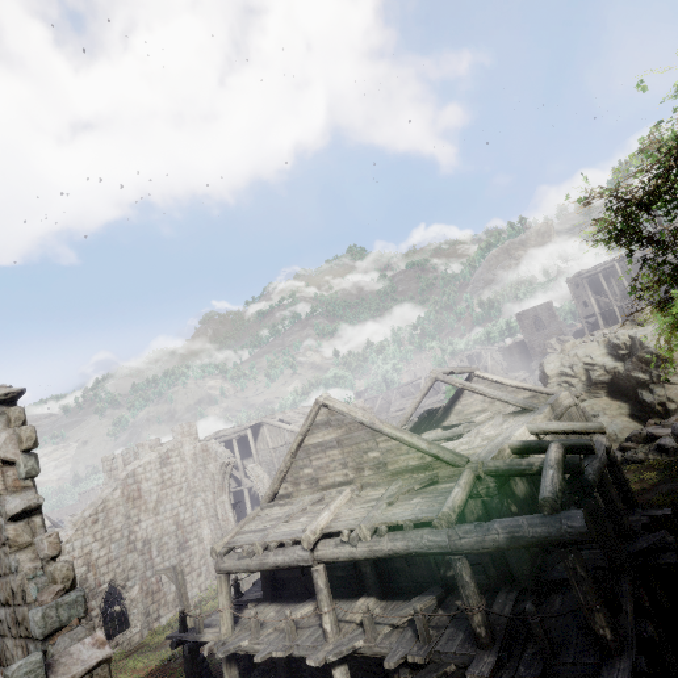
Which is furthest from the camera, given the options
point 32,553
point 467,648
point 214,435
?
point 214,435

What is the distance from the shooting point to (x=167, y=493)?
29549mm

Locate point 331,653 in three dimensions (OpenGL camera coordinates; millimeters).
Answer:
(-150, -7712, -10523)

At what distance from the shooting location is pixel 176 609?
27463 mm

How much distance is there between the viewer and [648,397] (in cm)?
2522

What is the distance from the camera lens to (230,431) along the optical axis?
1680 inches

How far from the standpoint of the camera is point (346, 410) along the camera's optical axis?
549 inches

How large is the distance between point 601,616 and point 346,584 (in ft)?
26.3

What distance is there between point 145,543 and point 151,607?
3638 millimetres

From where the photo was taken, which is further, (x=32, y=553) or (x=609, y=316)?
(x=609, y=316)

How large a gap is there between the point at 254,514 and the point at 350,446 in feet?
16.2

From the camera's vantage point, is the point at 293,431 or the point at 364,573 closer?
the point at 364,573

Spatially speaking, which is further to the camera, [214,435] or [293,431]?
[214,435]

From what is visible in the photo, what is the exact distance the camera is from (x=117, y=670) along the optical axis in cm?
2214

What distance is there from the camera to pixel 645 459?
70.6ft

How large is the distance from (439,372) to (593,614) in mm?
14937

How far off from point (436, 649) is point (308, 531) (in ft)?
13.6

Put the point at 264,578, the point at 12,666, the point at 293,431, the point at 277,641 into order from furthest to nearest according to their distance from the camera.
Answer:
the point at 293,431
the point at 264,578
the point at 277,641
the point at 12,666

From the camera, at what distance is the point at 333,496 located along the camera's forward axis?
14.0 meters

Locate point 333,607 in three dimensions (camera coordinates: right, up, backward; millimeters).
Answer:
(-128, -7119, -11334)

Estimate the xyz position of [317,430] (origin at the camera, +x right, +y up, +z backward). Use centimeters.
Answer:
(-72, -321, -1479)

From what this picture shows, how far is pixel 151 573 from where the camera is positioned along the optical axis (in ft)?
88.8

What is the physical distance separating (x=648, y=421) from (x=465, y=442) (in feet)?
52.8
